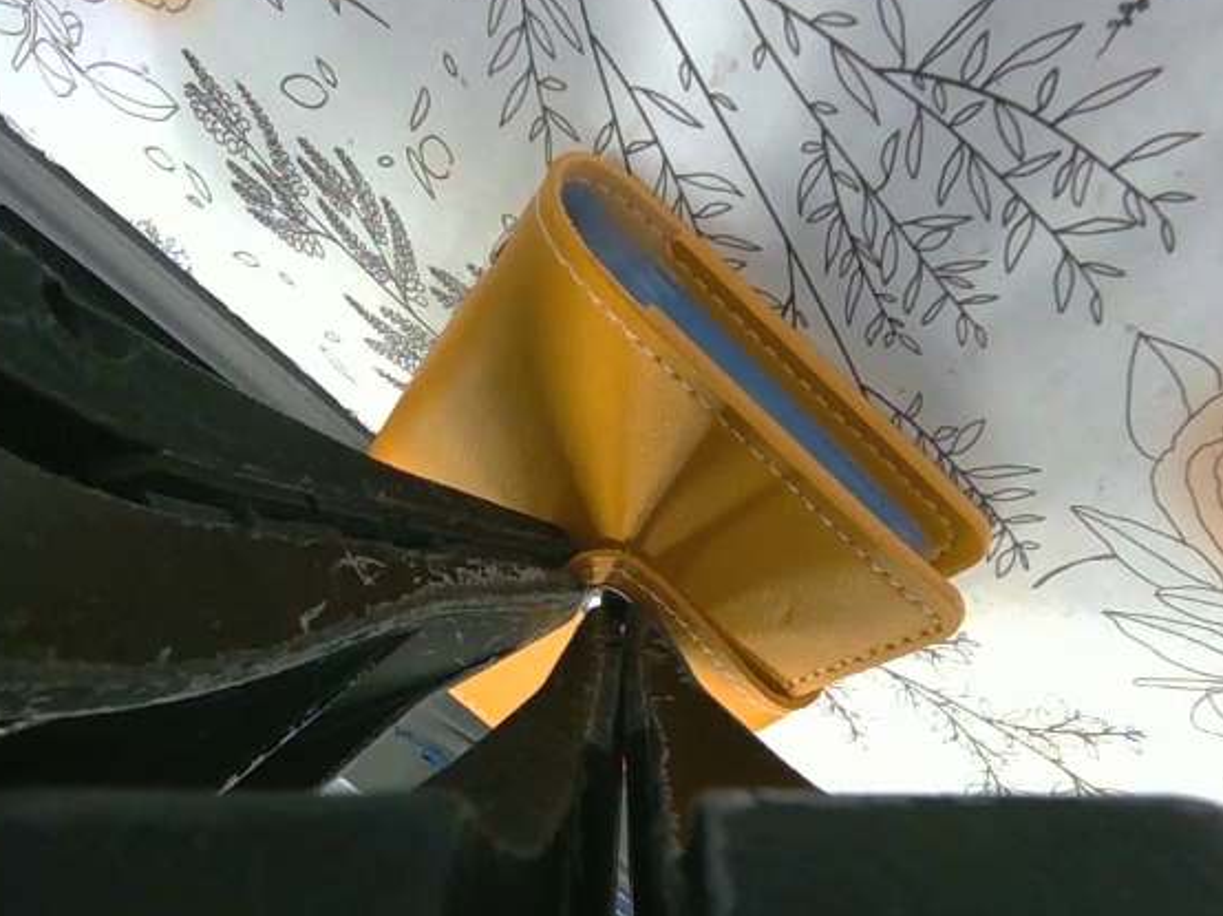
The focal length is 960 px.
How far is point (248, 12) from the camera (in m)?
0.135
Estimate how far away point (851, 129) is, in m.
0.104
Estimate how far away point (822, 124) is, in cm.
10.5
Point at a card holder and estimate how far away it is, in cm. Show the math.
Pixel: (625, 407)
Endpoints: (471, 293), (946, 635)
Size in pixels = √((946 − 471)² + (635 − 293)²) = 585 px
Physical size ≈ 7.8 cm
Distance = focal length × physical size ÷ size in pixels = 960 × 7.8 ÷ 585 = 12.8 cm
